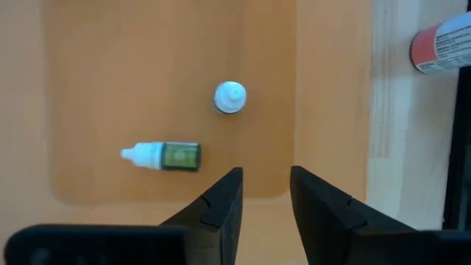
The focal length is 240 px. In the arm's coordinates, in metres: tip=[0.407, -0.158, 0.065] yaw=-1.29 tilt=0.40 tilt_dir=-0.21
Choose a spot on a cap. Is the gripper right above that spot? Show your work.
Cap: pixel (231, 94)
Spot straight below the gripper: (235, 162)
Offset right in the image: about -0.010 m
Offset up in the image: about 0.041 m
Image right, in the arm's axes = (cos(yaw), sin(yaw)) = (cos(-1.29), sin(-1.29)) = (0.277, -0.961)
Image up, in the arm's axes = (-sin(yaw), cos(yaw)) = (0.961, 0.277)
Move = offset right * image right + offset up * image up = -0.010 * (0.277, -0.961) + 0.041 * (0.961, 0.277) = (0.037, 0.021) m
Target = tip + move = (0.407, -0.158) + (0.037, 0.021) = (0.444, -0.137) m
Length of the move = sqrt(0.037^2 + 0.021^2) = 0.043 m
Lined up (within 0.02 m)? 0.043 >= 0.02, so no
